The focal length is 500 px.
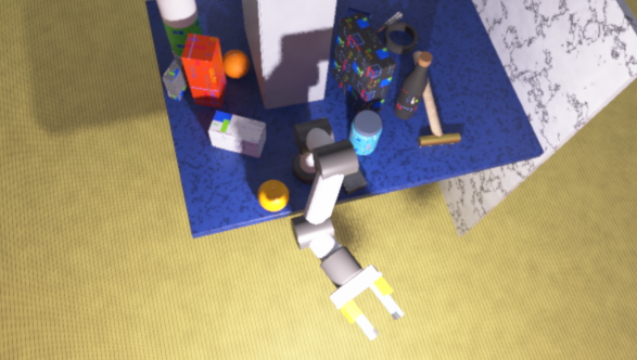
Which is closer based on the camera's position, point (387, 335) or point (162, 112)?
point (387, 335)

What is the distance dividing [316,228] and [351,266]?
104mm

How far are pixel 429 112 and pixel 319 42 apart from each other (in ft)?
1.26

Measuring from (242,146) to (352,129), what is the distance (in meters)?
0.28

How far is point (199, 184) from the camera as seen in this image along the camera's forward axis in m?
1.26

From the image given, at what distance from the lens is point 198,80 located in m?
1.25

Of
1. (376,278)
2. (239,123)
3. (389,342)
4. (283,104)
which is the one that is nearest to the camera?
(376,278)

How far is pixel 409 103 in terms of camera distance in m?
1.31

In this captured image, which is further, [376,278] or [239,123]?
[239,123]

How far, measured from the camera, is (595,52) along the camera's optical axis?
1.12 m

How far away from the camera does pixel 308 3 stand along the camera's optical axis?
1.05m

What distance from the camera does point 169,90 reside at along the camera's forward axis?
1.32 meters

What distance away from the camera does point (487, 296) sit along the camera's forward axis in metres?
1.93

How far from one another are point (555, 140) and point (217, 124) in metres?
0.88

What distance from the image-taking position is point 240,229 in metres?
1.98

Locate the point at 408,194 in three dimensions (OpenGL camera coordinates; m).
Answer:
(0.377, -0.063, -2.088)

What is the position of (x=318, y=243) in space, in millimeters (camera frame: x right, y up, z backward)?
(0, -130, -1007)
